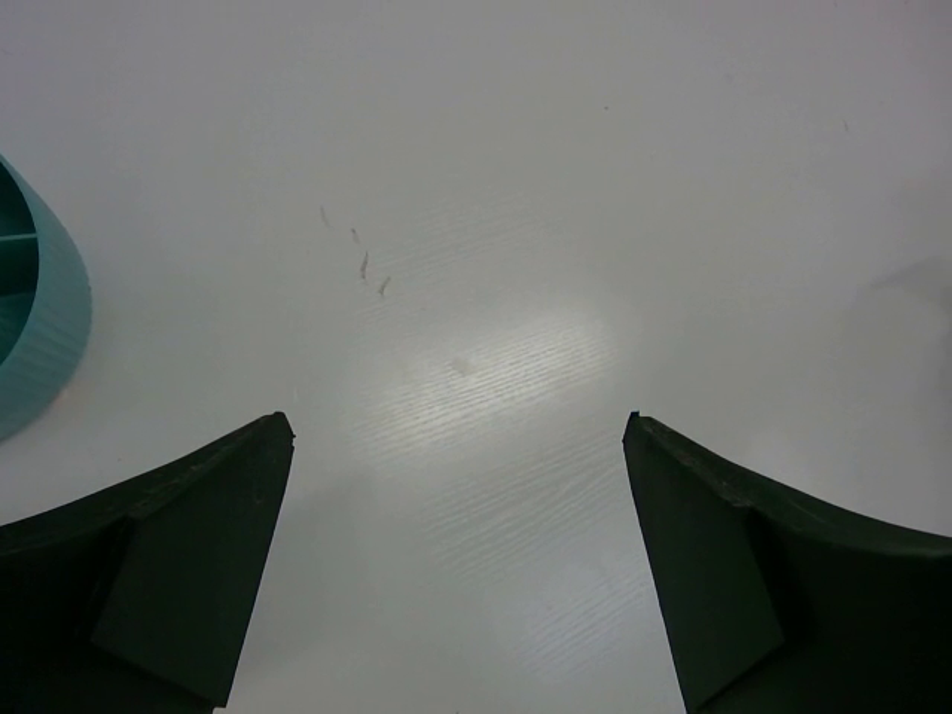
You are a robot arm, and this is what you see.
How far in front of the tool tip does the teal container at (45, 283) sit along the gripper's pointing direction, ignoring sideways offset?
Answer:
8.9 cm
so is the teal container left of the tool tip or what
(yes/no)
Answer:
yes
